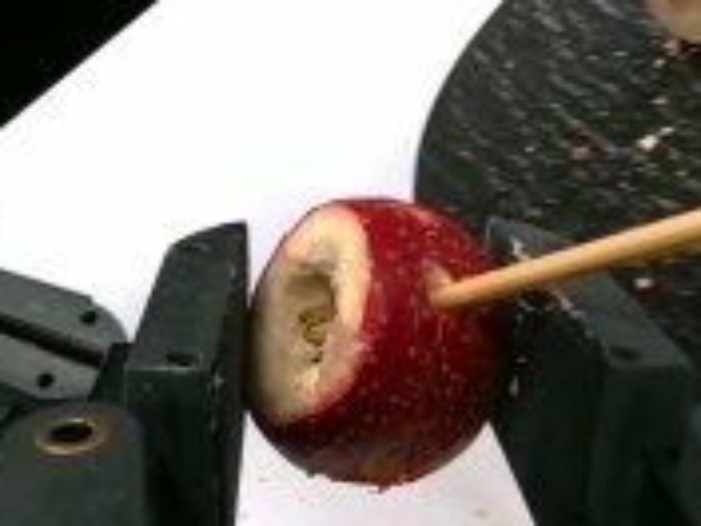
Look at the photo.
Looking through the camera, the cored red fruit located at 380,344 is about 3.3 inches away.
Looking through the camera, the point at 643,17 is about 9.7 inches away.
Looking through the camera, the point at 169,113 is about 16.5 inches away.
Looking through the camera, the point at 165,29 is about 19.9 inches away.
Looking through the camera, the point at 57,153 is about 18.4 inches away.
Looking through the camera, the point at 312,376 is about 3.5 inches away.
